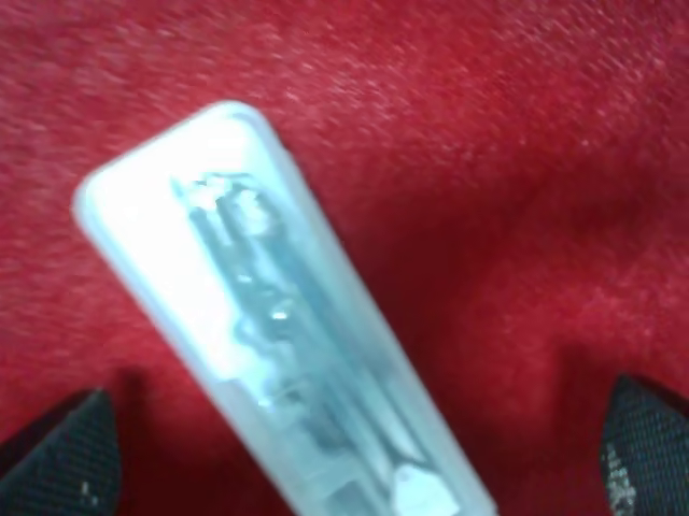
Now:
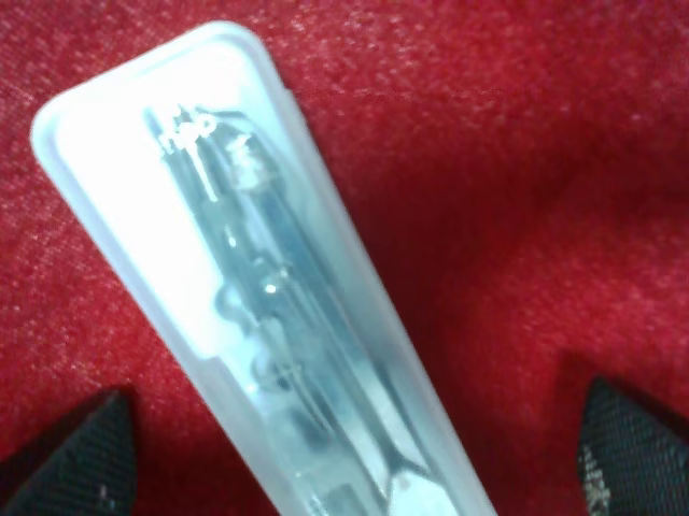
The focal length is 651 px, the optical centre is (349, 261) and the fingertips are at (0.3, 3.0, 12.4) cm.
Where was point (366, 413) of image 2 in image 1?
[368, 417]
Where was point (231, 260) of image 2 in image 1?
[245, 293]
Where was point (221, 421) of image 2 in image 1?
[241, 433]
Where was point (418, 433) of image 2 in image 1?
[416, 433]
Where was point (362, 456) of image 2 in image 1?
[366, 455]
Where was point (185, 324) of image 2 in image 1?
[207, 350]
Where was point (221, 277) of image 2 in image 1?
[237, 309]
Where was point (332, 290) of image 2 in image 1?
[332, 312]
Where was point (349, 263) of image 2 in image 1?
[345, 288]
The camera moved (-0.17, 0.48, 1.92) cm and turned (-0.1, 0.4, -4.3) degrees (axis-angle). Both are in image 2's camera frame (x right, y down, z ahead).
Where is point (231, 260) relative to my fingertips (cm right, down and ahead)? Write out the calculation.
Match in image 1: (245, 293)
Lens distortion: small
Corrected for the turn = (245, 293) rotated by (0.1, -0.4, 4.3) degrees = (238, 284)
Parallax in y = 284 - 260 = 24 px
Pixels from centre = 284 - 261 = 23 px
Depth = (focal length * move down - pixels from centre * move ahead) / parallax = (651 * 0.48 - 23 * 1.92) / 24 = (312.48 - 44.16) / 24 = 268.32 / 24 = 11.2 cm
Right of the camera = (x - centre x) * depth / focal length = (231 - 349) * 11.2 / 651 = -2.0 cm
Down from the camera = (y - centre y) * depth / focal length = (260 - 261) * 11.2 / 651 = 0.0 cm
From the fingertips = (right, down, depth) - fingertips = (-2.0, 0.0, 11.2) - (0.3, 3.0, 12.4) = (-2.3, -3.0, -1.2) cm
Between the fingers? no
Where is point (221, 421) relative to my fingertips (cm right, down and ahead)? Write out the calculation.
Match in image 1: (241, 433)
Lens distortion: small
Corrected for the turn = (241, 433) rotated by (0.1, -0.4, 4.3) degrees = (224, 423)
Parallax in x = 224 - 221 = 3 px, too small to triangulate
Estimated depth ~ 12.3 cm
Right of the camera = (x - centre x) * depth / focal length = (221 - 349) * 12.3 / 651 = -2.4 cm
Down from the camera = (y - centre y) * depth / focal length = (421 - 261) * 12.3 / 651 = 3.0 cm
From the fingertips = (right, down, depth) - fingertips = (-2.4, 3.0, 12.3) - (0.3, 3.0, 12.4) = (-2.7, 0.0, -0.1) cm
Between the fingers? maybe
